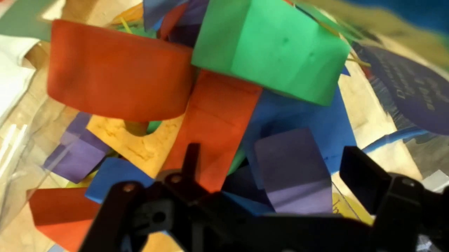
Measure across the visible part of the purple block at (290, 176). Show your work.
Real size ~ 3.7 cm
Opposite edges: (263, 183), (326, 167)
Apparent size = sqrt((326 - 263)**2 + (183 - 167)**2) = 65 px
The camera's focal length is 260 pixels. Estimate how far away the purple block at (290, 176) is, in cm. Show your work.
Distance from the camera = focal length * real size / apparent size = 260 * 3.7 / 65 = 14.8 cm
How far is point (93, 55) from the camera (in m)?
0.114
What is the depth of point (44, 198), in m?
0.204
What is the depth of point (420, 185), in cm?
11.4
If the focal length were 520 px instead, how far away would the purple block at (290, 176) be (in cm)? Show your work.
Distance from the camera = focal length * real size / apparent size = 520 * 3.7 / 65 = 29.6 cm
